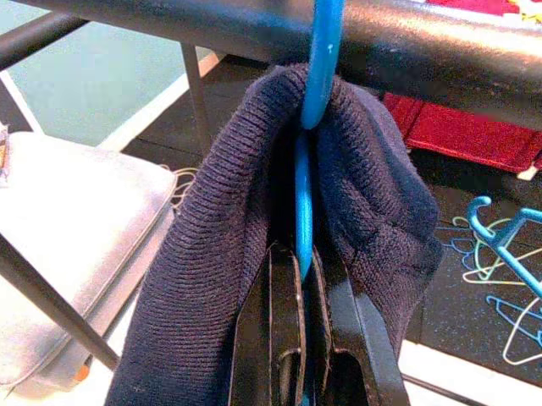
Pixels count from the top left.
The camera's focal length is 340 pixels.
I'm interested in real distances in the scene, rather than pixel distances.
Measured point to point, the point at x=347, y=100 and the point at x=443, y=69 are 1.2 inches apart.
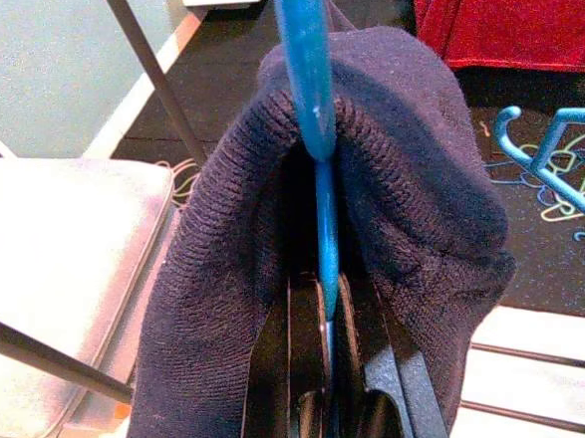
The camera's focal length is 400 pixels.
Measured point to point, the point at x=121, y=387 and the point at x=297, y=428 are 16.9 inches apart.
